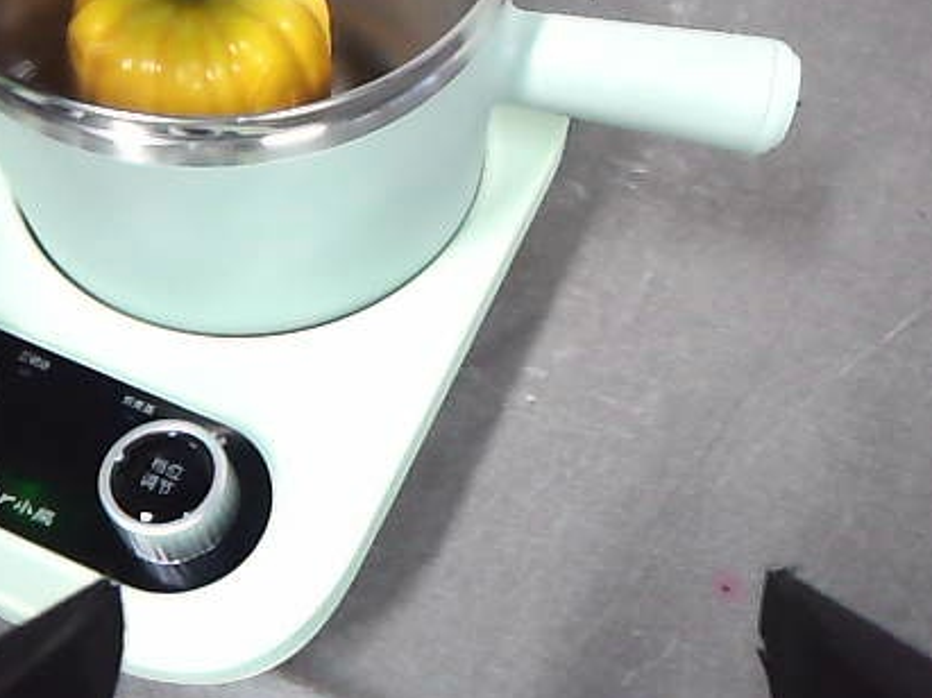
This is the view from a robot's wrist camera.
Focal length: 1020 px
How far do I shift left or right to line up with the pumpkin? left: 71 millimeters
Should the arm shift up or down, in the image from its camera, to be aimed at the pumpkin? up
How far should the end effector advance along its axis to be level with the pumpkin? 213 millimeters
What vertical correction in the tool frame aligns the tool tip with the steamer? up: 15 millimeters
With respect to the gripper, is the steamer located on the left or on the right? left
